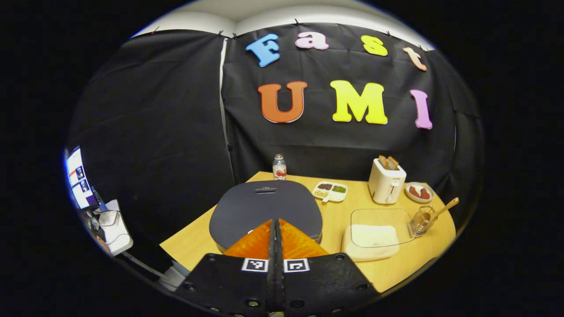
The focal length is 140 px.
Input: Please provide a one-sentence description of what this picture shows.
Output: A wide-angle view from a gripper shows a wooden table holding kitchen items in front of a black curtain decorated with large colourful letters.
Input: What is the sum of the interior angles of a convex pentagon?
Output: The interior angles of a convex pentagon sum to 540 degrees.
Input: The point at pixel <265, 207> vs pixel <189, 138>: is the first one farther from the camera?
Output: No.
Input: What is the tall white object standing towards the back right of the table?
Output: A toaster holding bread
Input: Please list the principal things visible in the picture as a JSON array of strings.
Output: ["wooden table", "black curtain", "colourful letters", "dark rounded object", "white toaster", "bread", "small bottle", "compartment tray", "clear rectangular container", "glass jar", "plate with reddish items", "gripper fingers"]
